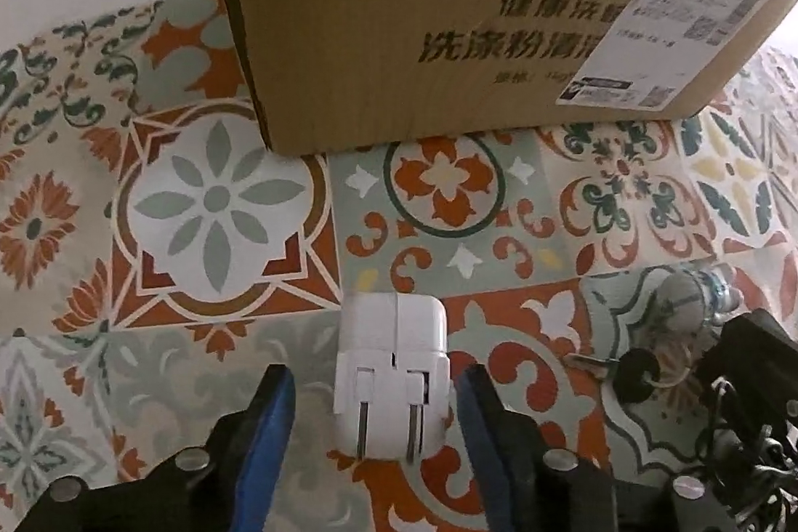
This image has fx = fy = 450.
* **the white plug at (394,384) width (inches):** 1.2
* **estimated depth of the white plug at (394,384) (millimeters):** 109
